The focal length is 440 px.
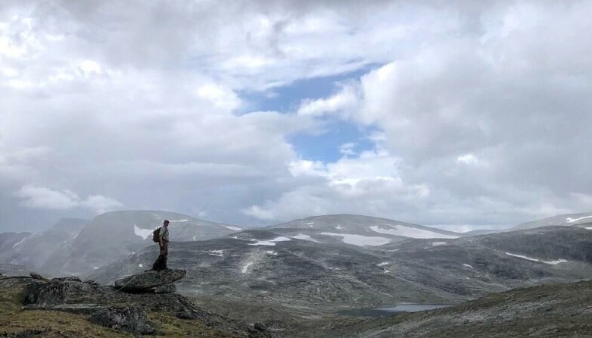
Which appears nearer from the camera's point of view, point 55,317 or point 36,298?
point 55,317

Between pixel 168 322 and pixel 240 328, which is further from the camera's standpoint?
pixel 240 328

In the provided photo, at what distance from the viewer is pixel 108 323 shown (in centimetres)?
2924

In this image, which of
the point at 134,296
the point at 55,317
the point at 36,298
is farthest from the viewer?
the point at 134,296

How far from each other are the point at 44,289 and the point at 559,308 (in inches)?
2588

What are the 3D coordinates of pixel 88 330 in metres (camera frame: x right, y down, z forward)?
(-11.89, 9.31, 25.89)

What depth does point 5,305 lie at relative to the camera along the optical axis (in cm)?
3265

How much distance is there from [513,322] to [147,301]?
51335 millimetres

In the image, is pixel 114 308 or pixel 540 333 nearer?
pixel 114 308

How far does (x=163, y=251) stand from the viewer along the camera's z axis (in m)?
42.5

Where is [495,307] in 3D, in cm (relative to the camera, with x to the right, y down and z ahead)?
(3498, 2420, 7598)

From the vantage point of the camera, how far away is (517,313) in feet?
223

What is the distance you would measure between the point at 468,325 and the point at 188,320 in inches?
1973

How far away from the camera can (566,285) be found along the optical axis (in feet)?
254

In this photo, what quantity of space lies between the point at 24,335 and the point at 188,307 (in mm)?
19937

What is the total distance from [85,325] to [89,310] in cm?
478

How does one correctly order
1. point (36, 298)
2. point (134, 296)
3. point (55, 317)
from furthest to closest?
point (134, 296), point (36, 298), point (55, 317)

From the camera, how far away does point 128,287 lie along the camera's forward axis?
42.8 meters

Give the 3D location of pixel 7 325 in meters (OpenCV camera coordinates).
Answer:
(-16.37, 8.88, 25.74)

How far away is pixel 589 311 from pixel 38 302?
2512 inches

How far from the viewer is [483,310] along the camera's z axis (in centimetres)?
7643

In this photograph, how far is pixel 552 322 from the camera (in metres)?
56.4

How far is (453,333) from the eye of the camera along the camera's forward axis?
66897mm
